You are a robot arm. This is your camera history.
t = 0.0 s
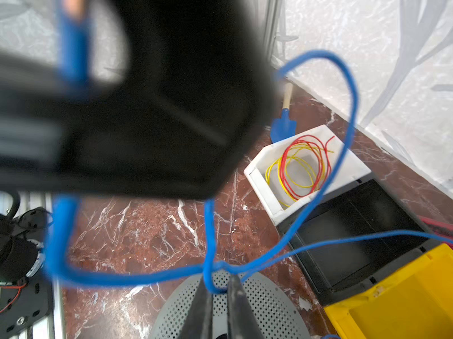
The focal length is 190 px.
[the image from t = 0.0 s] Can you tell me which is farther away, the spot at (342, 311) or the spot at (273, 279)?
the spot at (273, 279)
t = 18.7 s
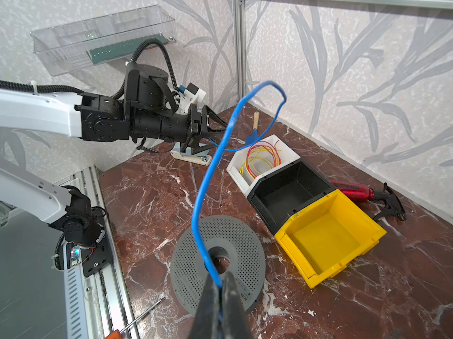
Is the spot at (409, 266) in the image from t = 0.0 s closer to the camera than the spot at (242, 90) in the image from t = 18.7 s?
yes
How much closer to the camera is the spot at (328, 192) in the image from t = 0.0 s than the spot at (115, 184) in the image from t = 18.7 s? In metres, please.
0.340 meters
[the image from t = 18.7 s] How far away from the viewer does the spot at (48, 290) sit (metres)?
roughly 0.447 meters
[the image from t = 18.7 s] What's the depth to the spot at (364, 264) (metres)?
roughly 0.435 meters
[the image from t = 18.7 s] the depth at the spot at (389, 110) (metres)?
roughly 0.514 meters
